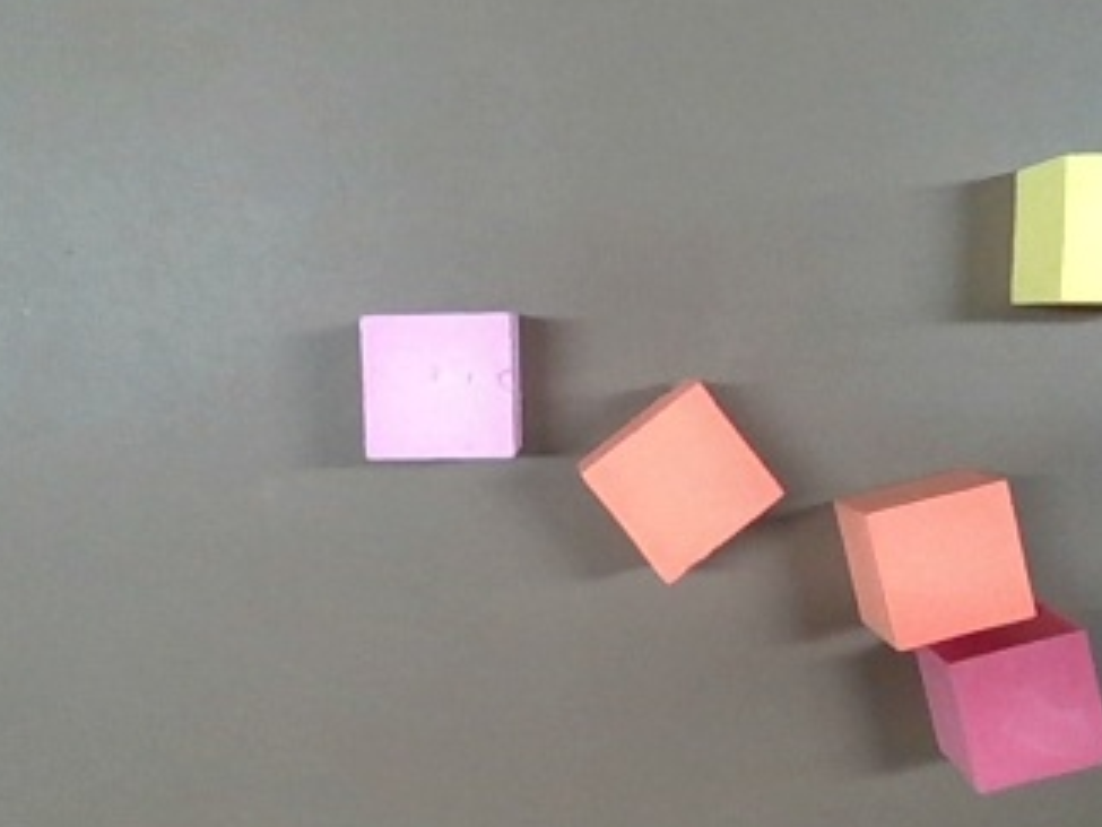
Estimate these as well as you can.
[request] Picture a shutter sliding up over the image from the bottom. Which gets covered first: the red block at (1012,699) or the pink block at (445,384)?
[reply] the red block
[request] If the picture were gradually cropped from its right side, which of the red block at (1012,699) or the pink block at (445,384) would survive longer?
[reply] the pink block
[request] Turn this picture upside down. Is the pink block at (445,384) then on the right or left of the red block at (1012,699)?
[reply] right
